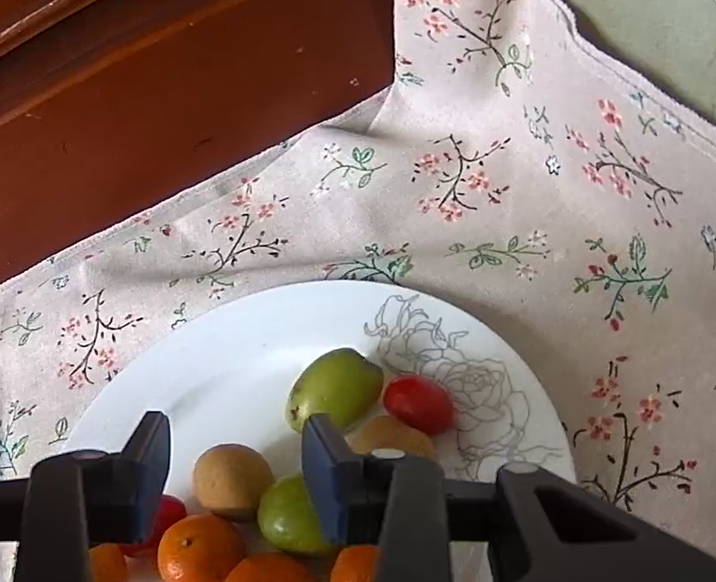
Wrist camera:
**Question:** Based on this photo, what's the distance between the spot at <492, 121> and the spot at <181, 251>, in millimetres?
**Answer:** It comes to 178 millimetres.

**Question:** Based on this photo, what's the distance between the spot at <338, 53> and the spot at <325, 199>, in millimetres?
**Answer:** It comes to 78 millimetres.

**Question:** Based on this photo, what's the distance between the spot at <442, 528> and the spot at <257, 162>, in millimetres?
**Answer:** It comes to 284 millimetres.

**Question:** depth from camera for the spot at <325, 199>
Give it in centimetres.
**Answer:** Maybe 31.1 centimetres.

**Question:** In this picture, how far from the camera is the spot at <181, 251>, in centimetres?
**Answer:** Approximately 32.3 centimetres.

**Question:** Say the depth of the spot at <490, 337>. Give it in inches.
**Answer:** 8.8 inches.

